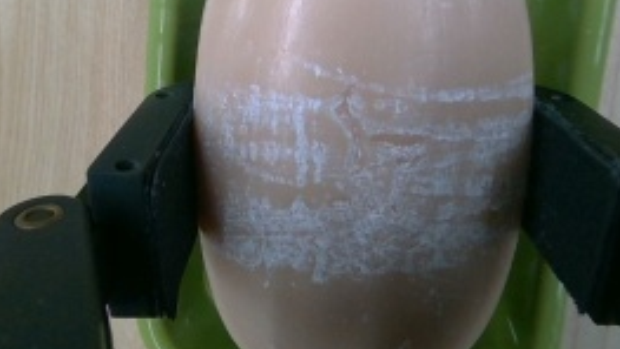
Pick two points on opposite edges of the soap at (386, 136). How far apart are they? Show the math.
Real size ~ 4.9 cm
Edge pixels: (196, 136), (529, 136)
Apparent size = 529 - 196 = 333 px
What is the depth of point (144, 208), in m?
0.064
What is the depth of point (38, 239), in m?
0.061
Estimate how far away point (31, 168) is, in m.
0.155
